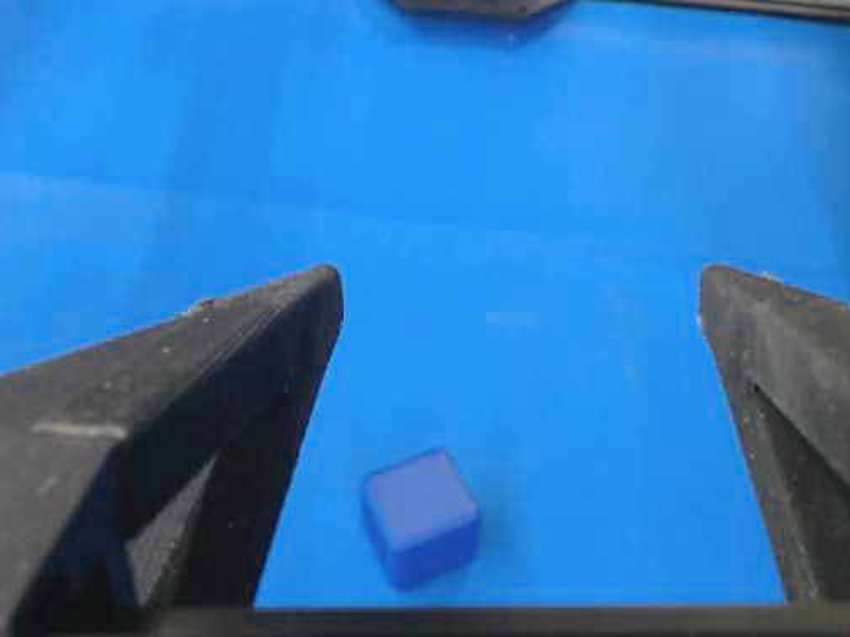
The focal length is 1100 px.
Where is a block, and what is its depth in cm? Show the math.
Pixel: (419, 512)
Endpoints: (399, 463), (444, 572)
Size in pixels = √((444 - 399)² + (572 - 463)²) = 118 px
Actual size ≈ 5.2 cm
Distance from the camera = focal length · actual size / size in pixels = 1100 · 5.2 / 118 = 48.5 cm
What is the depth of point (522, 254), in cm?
61.6
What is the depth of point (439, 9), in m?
0.750
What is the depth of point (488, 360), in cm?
56.2
